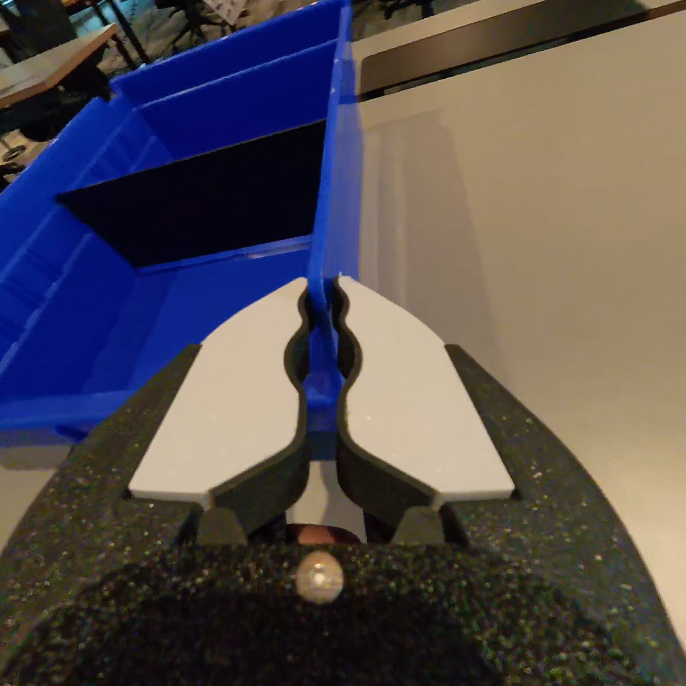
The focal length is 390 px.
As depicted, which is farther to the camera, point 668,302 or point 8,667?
point 668,302

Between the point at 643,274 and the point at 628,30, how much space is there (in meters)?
0.27

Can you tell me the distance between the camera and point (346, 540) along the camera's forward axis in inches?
6.44

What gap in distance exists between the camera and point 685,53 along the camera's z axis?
0.919 ft

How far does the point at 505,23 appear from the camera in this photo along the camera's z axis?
386 mm

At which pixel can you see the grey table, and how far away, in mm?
(586, 254), 210 mm

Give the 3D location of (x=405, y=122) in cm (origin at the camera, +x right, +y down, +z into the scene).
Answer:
(5.4, -19.8, 33.3)

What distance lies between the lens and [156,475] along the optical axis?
0.217 feet

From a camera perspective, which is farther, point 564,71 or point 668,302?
point 564,71

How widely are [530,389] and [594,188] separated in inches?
5.58

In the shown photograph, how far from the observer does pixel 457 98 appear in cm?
33.2

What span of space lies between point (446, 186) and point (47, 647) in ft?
0.95

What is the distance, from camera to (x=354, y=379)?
0.09 meters

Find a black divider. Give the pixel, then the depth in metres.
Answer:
[207, 199], 0.246 metres

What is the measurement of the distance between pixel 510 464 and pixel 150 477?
63mm

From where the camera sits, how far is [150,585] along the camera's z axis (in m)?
0.05

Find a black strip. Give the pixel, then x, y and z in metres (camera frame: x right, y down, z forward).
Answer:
[501,39], at (0.154, -0.302, 0.368)

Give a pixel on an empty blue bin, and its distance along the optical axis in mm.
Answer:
(112, 264), 280 mm

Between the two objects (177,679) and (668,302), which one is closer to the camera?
(177,679)

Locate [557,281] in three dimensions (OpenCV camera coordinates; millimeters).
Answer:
(110, -34, 205)

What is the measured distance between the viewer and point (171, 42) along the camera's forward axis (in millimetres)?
3898
